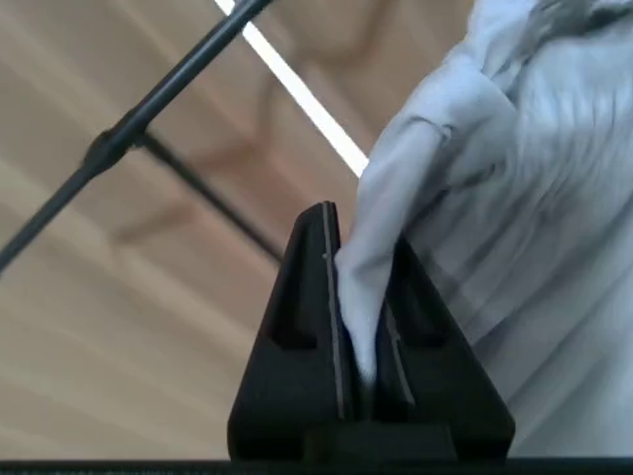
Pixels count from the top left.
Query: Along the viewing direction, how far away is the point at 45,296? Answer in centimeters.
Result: Depth: 74.3cm.
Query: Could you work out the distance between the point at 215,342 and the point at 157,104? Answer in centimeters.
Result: Around 57.7cm.
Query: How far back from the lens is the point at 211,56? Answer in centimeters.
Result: Roughly 43.4cm from the viewpoint.
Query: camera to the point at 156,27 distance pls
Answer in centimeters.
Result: That's 56.7cm.
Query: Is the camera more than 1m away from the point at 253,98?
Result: No
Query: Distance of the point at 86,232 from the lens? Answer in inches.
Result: The depth is 27.1in.
